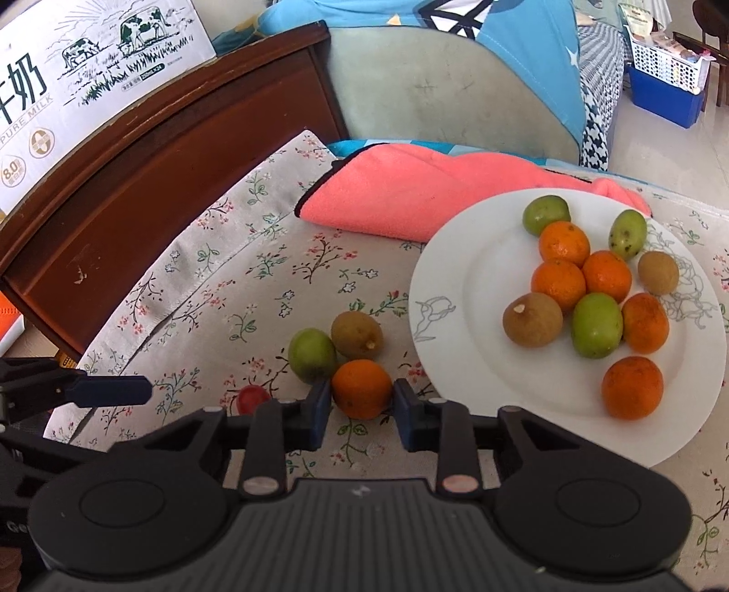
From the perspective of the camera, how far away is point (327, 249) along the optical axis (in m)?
0.274

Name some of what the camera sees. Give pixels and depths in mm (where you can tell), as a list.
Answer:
- white plate [456, 292]: 193 mm
- milk carton box [91, 68]
- small red tomato [251, 397]
- dark wooden board [160, 173]: 277 mm
- green fruit [312, 355]: 180 mm
- folded pink towel [410, 201]: 249 mm

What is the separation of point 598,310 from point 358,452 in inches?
5.48

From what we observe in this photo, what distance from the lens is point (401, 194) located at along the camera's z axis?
0.254 m

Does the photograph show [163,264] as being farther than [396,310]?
Yes

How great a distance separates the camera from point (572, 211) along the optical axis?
8.15 inches

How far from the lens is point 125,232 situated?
0.889 ft

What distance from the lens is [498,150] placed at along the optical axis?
0.334 meters

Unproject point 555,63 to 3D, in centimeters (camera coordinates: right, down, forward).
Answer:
(18.4, -22.9, 21.7)

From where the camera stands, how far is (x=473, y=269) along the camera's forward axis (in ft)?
0.668

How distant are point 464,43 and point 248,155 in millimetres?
269

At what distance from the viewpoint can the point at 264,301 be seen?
252 mm

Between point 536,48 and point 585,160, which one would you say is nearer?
point 536,48

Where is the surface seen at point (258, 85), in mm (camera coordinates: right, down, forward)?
(-117, -253, 317)

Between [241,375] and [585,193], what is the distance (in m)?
0.285

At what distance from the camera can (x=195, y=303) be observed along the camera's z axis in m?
0.286

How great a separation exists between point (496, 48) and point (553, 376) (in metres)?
0.299

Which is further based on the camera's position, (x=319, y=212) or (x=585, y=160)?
(x=585, y=160)
